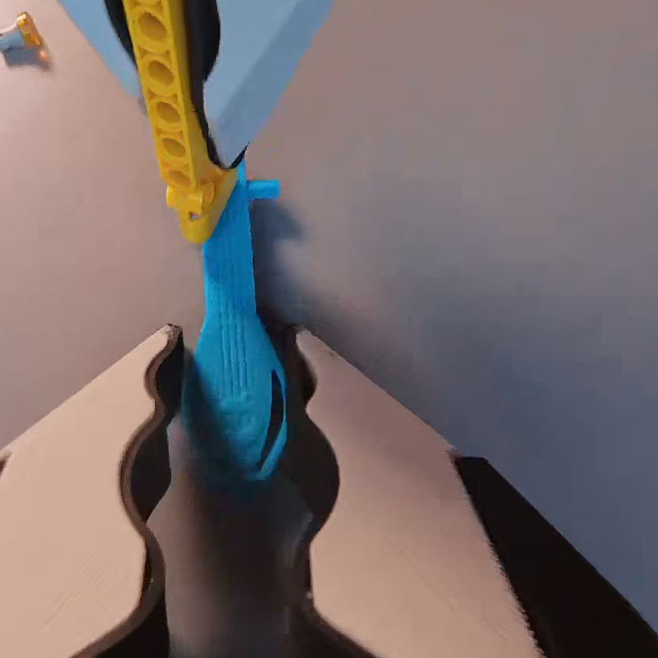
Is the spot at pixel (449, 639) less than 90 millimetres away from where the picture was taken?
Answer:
yes
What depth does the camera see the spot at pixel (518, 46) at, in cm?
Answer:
19.3 centimetres from the camera.
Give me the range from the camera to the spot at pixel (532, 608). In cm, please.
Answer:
I'd say 7.4 centimetres.
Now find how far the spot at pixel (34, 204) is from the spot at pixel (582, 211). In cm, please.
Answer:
My estimate is 14.3 centimetres.
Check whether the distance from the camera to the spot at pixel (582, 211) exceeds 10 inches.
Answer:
no
